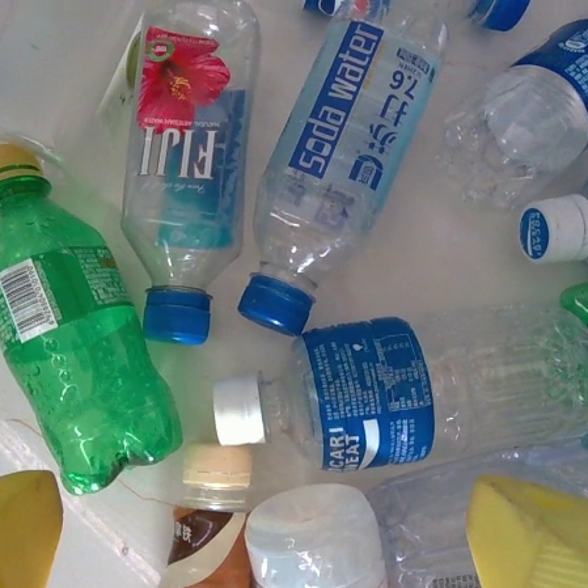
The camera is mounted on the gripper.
How much approach distance remains between the fingertips and the brown-labelled bottle? Roughly is fine. Answer: 8 centimetres.
Left of the end effector or right of it, where's the yellow cap at 7,164? Answer: Left.
Lateral offset direction of the white cap at 240,411 relative to the TCP: left or right? Answer: Left.
Please report the left/right offset of the brown-labelled bottle from the gripper. Roughly is fine. Answer: Left 2 centimetres.
Do you know how far the fingertips are from the blue cap at 178,317? Roughly is fine. Answer: 14 centimetres.
What's the range from the camera to the yellow cap at 7,164? Roughly is fine. Answer: 23 centimetres.
How far into the scene is the white cap at 240,411, counting from the camera? Roughly is fine. Answer: 22 centimetres.
